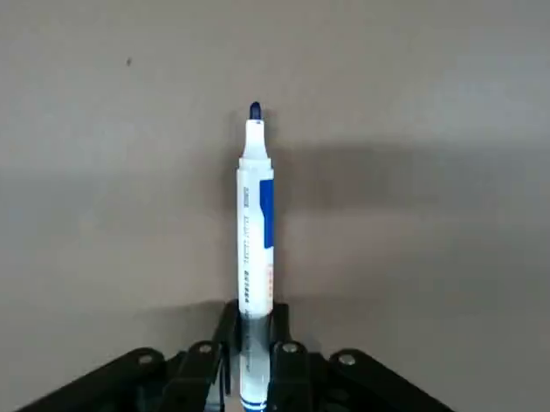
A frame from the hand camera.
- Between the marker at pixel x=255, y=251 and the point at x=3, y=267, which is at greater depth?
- the point at x=3, y=267
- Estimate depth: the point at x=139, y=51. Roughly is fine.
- ~14 centimeters
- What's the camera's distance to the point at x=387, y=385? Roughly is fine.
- ~9 centimeters
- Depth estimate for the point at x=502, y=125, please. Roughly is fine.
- ~15 centimeters
